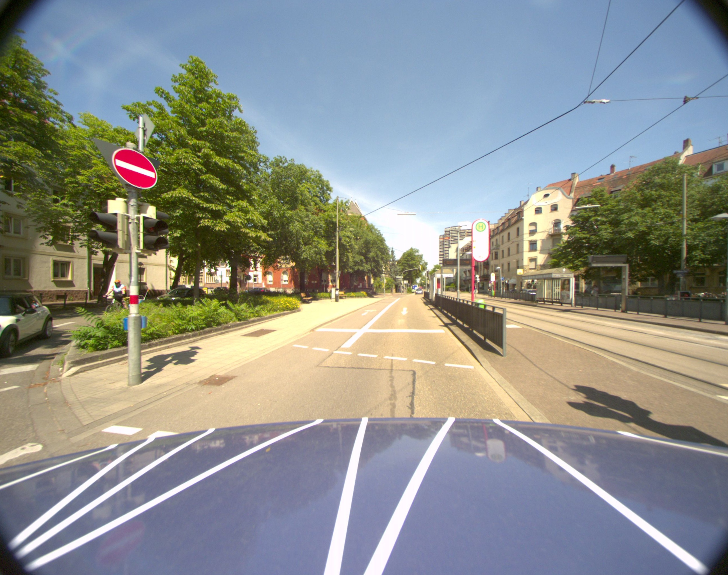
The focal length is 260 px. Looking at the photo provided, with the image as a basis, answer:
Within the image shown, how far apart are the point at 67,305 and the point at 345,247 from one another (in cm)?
2351

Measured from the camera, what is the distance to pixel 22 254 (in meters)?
18.6

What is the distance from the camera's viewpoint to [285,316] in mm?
12817

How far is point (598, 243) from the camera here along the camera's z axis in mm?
26690

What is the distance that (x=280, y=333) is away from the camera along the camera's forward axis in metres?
9.45

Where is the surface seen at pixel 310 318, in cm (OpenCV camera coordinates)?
(-281, 142, 1311)

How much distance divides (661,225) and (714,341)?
19675mm

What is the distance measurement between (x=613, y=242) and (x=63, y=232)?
152 ft

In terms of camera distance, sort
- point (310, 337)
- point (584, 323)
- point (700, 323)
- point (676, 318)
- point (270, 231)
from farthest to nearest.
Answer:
point (270, 231), point (584, 323), point (676, 318), point (700, 323), point (310, 337)

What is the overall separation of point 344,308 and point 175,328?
12.2m

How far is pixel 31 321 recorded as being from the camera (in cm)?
684

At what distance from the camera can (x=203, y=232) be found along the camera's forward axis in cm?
1156

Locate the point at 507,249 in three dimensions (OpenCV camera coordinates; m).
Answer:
(33.06, -9.50, 59.68)

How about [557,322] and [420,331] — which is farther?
[557,322]

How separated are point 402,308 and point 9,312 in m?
20.6

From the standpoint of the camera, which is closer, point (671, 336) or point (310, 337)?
point (310, 337)

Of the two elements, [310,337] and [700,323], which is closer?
[310,337]

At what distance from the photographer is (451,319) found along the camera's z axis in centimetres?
1195

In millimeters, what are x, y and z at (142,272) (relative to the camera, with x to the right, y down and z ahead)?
(-24744, -1977, 28426)

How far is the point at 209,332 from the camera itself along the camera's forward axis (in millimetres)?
8273

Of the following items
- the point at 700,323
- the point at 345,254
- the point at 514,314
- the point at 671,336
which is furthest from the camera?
the point at 345,254

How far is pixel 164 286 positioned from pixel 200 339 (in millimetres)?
30077

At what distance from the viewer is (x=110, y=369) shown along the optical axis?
5210 mm
